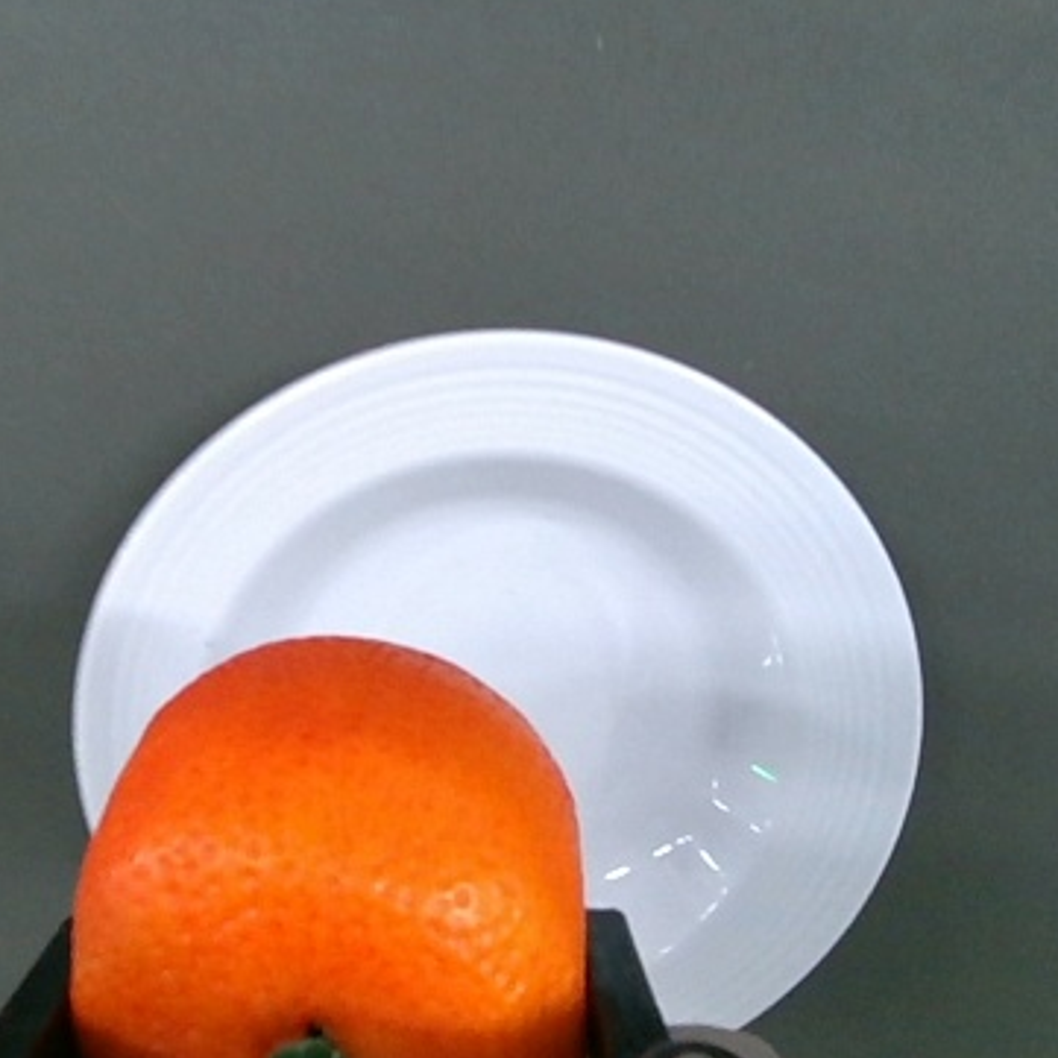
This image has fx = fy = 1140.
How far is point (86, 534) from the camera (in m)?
0.314
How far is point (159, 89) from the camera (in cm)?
28.1
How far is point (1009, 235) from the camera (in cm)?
29.2
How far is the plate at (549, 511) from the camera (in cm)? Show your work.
Real size: about 21.0 cm
Edges: (143, 510), (912, 770)
Apparent size = sqrt((912 - 143)^2 + (770 - 510)^2) = 812 px
Depth = focal length * real size / apparent size = 1140 * 21.0 / 812 = 29.5 cm
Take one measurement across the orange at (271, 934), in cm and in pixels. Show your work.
Real size: about 5.9 cm
Edges: (74, 934), (581, 934)
Apparent size = 581 - 74 = 507 px
